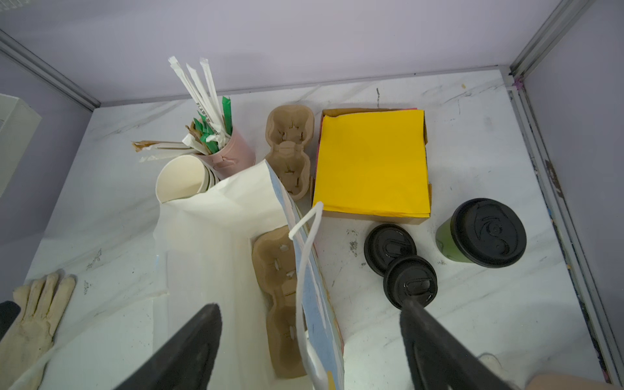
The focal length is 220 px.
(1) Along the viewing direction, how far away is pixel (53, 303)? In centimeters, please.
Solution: 47.0 centimeters
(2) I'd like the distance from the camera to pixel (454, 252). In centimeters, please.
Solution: 32.4 centimeters
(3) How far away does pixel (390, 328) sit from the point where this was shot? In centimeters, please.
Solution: 37.2 centimeters
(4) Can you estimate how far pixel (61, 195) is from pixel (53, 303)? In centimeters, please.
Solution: 26.2 centimeters
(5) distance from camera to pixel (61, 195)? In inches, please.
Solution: 22.7 inches
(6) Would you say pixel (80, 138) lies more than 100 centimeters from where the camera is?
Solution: nope
